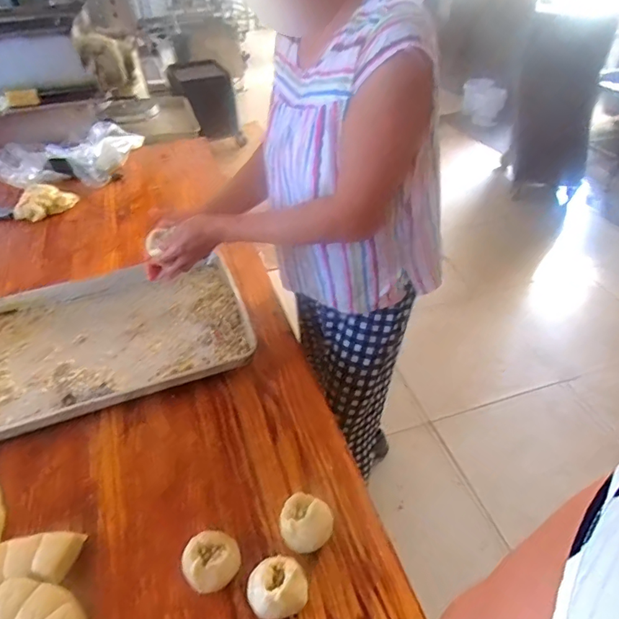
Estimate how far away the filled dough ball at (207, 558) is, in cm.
62.8
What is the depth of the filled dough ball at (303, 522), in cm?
66.1
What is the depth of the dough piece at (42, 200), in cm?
147.1
